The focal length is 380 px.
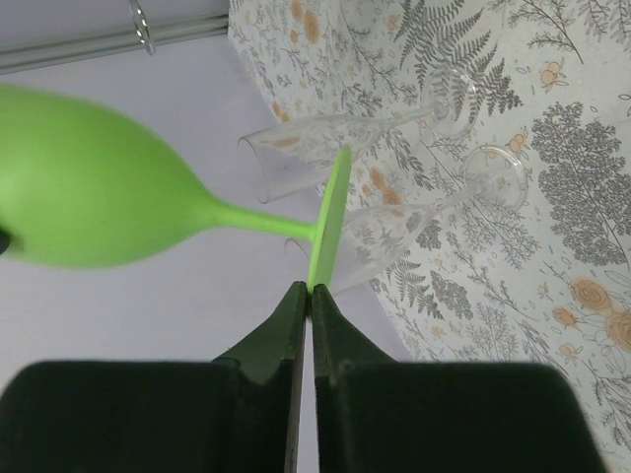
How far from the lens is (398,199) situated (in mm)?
501

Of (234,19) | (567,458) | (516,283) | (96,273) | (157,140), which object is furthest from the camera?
(234,19)

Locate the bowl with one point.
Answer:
(90,192)

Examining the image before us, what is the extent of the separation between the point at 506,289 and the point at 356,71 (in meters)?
0.31

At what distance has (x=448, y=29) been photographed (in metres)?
0.34

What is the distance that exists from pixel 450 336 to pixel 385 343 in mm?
157

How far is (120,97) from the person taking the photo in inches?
27.42

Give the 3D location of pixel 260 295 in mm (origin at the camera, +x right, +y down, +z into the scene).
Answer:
(-94, 88, 633)

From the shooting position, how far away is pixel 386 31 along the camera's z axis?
40.3cm

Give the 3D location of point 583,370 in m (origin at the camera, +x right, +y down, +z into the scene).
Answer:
(0.249, 0.121, 0.356)

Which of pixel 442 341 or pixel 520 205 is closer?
pixel 520 205

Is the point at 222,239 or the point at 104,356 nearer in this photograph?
the point at 104,356

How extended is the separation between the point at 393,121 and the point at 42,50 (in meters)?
0.64

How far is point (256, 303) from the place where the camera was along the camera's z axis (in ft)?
2.06

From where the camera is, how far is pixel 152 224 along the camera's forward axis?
0.538 feet

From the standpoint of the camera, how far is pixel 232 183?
692 millimetres

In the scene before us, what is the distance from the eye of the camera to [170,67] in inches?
29.32

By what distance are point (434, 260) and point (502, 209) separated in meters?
0.14
